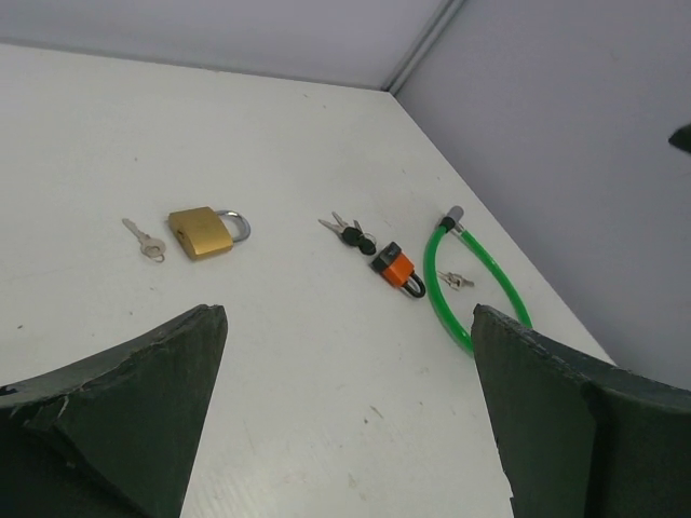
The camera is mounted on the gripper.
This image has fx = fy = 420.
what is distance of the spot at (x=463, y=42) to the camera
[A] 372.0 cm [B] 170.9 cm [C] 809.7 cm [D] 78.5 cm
[D] 78.5 cm
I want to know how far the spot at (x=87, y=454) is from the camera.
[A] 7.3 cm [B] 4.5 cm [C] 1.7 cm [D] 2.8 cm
[A] 7.3 cm
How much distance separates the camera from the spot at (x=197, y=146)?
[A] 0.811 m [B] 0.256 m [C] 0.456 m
[C] 0.456 m
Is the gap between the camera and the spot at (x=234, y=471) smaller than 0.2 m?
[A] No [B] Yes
[A] No
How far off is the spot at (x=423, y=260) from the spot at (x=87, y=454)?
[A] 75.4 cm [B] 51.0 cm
[B] 51.0 cm
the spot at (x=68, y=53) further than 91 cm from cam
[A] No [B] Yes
[A] No
